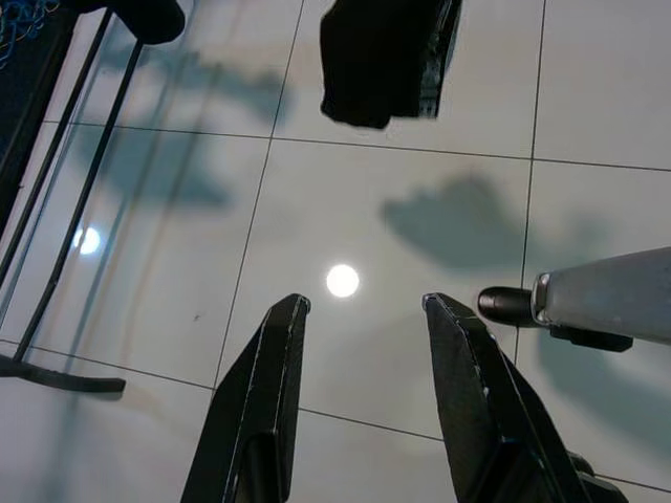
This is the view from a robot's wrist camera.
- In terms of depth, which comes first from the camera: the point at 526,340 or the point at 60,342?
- The point at 526,340.
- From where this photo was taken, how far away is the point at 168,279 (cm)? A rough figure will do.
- About 91 cm.
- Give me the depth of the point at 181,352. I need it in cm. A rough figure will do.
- About 87 cm.
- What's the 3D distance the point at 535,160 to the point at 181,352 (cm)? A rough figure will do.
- About 81 cm.
